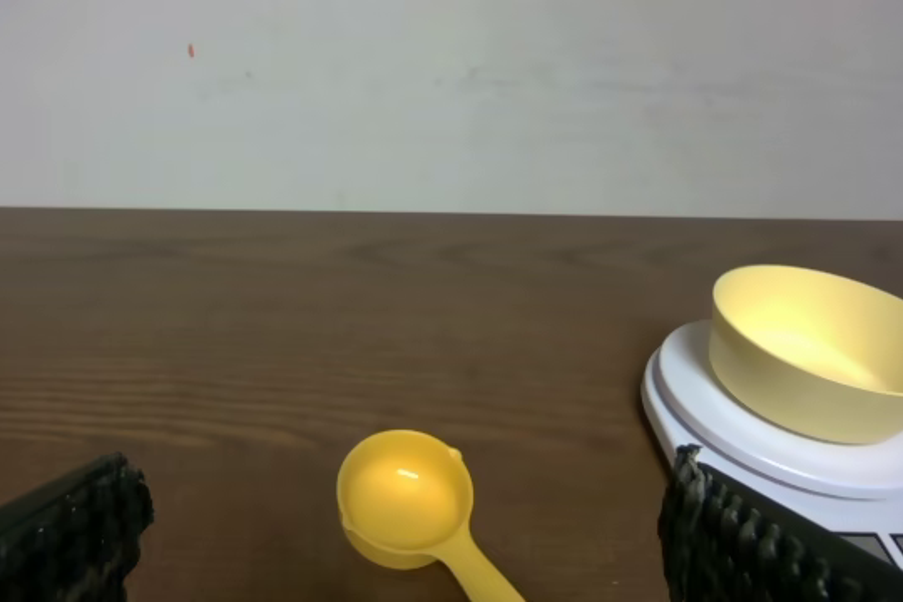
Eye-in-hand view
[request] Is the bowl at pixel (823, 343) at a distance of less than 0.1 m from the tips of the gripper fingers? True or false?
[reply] false
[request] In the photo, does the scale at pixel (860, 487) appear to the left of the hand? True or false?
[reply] false
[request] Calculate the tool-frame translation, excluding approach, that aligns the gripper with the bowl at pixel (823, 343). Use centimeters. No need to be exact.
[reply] The sideways and vertical offset from the gripper's axis to the bowl at pixel (823, 343) is 25 cm right and 10 cm down.
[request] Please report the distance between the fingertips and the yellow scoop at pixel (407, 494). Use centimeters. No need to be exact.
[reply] About 19 cm from the yellow scoop at pixel (407, 494).
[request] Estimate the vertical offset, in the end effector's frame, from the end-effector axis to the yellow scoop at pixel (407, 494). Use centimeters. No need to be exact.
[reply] The up/down move of the end effector in its own frame that lines it up with the yellow scoop at pixel (407, 494) is 14 cm down.
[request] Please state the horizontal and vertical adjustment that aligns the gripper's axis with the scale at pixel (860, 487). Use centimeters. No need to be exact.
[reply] To center the scale at pixel (860, 487) on the tool axis, the gripper moves 22 cm right and 12 cm down.
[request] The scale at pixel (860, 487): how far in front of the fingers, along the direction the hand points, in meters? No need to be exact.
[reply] Close to 0.12 m.
